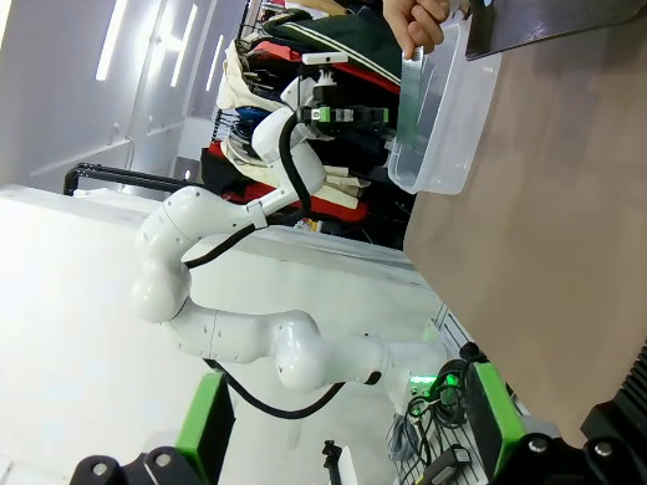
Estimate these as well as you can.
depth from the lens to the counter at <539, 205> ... 57 cm
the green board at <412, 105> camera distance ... 89 cm
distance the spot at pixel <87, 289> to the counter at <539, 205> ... 198 cm
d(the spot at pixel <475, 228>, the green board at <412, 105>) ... 31 cm
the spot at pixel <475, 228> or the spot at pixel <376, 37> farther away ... The spot at pixel <376, 37>
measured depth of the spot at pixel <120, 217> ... 196 cm
